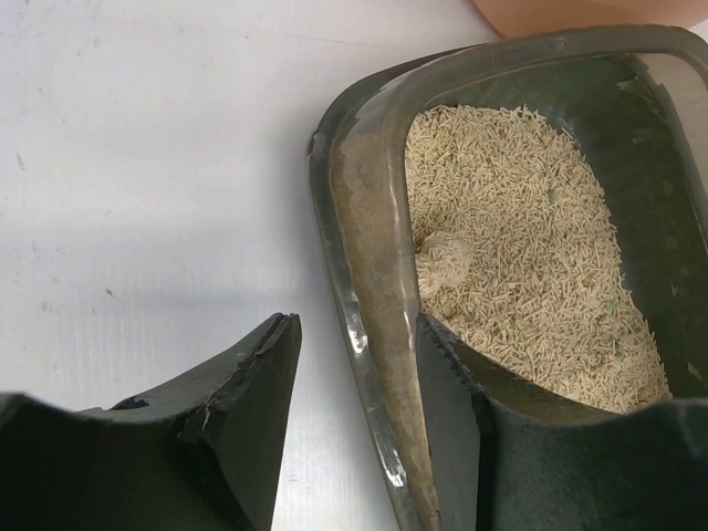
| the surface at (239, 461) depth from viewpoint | 3.3 inches |
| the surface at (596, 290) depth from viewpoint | 13.0 inches |
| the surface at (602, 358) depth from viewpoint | 12.7 inches |
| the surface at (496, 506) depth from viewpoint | 2.6 inches |
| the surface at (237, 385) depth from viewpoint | 3.4 inches |
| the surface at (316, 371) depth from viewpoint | 11.1 inches |
